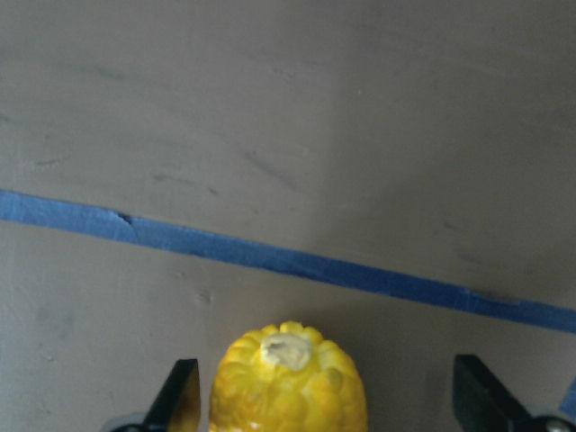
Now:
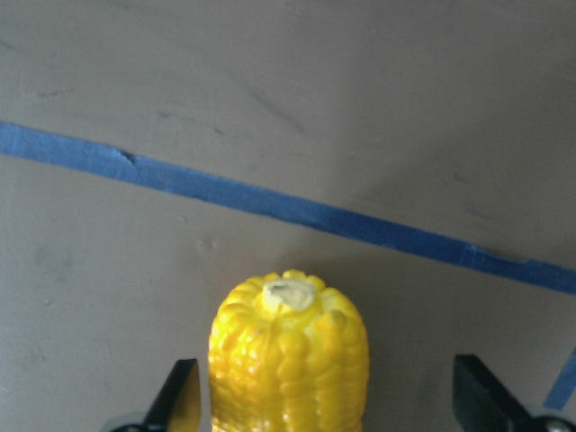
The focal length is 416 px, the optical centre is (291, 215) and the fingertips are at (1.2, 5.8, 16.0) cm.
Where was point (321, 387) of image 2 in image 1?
out of view
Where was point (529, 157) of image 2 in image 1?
[517, 203]
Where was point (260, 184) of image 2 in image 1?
[255, 238]
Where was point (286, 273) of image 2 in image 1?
[283, 325]
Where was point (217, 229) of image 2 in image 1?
[214, 283]
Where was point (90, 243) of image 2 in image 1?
[90, 301]
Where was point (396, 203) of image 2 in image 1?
[389, 252]
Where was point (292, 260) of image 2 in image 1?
[289, 309]
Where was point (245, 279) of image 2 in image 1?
[243, 333]
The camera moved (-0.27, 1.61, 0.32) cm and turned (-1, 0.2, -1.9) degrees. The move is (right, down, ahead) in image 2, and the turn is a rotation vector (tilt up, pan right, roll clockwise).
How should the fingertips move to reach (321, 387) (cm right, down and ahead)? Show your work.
In image 1: out of view, so can't triangulate
Depth ≈ 11.8 cm
Right of the camera = (x - centre x) * depth / focal length = (321 - 291) * 11.8 / 416 = 0.9 cm
Down from the camera = (y - centre y) * depth / focal length = (387 - 215) * 11.8 / 416 = 4.9 cm
Offset = (right, down, depth) - fingertips = (0.9, 4.9, 11.8) - (1.2, 5.8, 16.0) = (-0.3, -0.9, -4.2) cm
Would closing now pinch that exact spot? maybe
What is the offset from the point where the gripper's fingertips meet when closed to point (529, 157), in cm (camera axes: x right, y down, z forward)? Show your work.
In image 1: (517, 203)
Lens distortion: small
With the camera's turn undone = (517, 203) rotated by (1, -0.2, 1.9) degrees = (516, 203)
Disparity in y = 203 - 157 = 46 px
Pixels from centre = 203 - 215 = -12 px
Depth = (focal length * move down - pixels from centre * move ahead) / disparity = (416 * 1.61 - (-12) * 0.32) / 46 = (669.76 - (-3.84)) / 46 = 673.6 / 46 = 14.6 cm
Right of the camera = (x - centre x) * depth / focal length = (529 - 291) * 14.6 / 416 = 8.4 cm
Down from the camera = (y - centre y) * depth / focal length = (157 - 215) * 14.6 / 416 = -2.0 cm
Offset = (right, down, depth) - fingertips = (8.4, -2.0, 14.6) - (1.2, 5.8, 16.0) = (7.2, -7.8, -1.4) cm
Would closing now pinch that exact spot? no
